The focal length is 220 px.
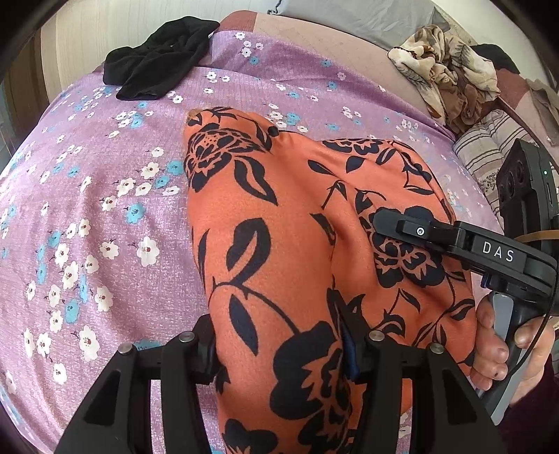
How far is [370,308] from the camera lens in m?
0.122

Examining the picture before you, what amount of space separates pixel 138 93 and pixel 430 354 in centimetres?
52.8

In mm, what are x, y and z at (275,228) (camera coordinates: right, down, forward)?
(-1, -5, 86)

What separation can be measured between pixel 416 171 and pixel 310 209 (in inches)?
4.32

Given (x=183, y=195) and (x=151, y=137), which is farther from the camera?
(x=151, y=137)

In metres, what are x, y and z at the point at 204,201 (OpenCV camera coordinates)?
(-0.037, -0.019, 0.101)

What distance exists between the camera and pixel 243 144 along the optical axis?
0.391ft

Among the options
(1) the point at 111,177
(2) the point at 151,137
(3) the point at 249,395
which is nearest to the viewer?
(3) the point at 249,395

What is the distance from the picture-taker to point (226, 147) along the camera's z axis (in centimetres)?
11.7

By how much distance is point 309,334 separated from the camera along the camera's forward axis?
0.071 meters

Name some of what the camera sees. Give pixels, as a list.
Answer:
- purple floral bed sheet [87, 210]

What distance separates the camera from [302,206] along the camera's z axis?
9.8 cm

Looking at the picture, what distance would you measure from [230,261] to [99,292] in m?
0.134

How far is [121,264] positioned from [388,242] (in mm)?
215

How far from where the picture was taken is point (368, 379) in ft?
0.203

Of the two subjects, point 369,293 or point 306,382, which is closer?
point 306,382

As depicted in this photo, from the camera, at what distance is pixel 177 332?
0.132 meters

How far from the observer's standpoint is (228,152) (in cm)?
11.3
